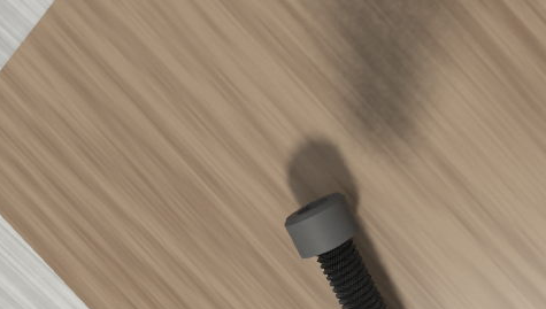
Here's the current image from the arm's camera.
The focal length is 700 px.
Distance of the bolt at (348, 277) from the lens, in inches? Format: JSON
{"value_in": 6.2}
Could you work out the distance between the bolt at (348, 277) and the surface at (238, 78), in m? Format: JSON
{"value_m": 0.054}
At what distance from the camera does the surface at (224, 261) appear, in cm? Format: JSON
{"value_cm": 18.1}
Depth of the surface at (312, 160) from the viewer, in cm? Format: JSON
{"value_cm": 16.7}
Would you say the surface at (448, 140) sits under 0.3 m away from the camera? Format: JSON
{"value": true}
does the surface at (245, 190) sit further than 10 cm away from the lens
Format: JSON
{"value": true}
